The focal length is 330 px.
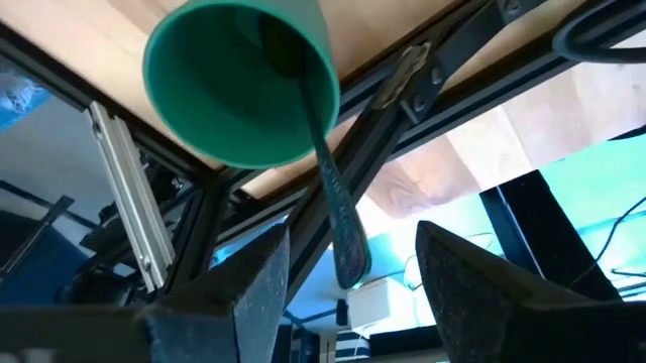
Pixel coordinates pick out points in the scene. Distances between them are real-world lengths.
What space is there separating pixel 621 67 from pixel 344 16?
0.630ft

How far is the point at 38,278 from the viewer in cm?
170.0

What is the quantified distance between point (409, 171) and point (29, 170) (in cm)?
183.3

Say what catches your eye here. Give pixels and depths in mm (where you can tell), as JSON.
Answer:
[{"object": "mug", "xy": [237, 92], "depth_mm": 185}, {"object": "spoon", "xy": [338, 216]}]

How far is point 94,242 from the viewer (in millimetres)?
407

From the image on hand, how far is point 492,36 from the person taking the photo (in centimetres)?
18.3

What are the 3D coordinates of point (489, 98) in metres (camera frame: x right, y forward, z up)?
(0.116, 0.224, 0.056)

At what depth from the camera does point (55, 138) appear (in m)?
1.322

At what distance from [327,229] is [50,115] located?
59.30 inches

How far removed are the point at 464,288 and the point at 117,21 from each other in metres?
0.257

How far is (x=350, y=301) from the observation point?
2.134m

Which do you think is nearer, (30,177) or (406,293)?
(30,177)

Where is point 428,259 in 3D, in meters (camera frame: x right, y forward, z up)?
(0.030, 0.091, -0.023)

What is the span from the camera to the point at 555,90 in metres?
0.234

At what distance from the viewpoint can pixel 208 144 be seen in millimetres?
158

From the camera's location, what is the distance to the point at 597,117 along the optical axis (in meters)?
0.249

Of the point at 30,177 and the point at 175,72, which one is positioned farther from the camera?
the point at 30,177

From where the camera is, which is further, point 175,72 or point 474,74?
point 474,74
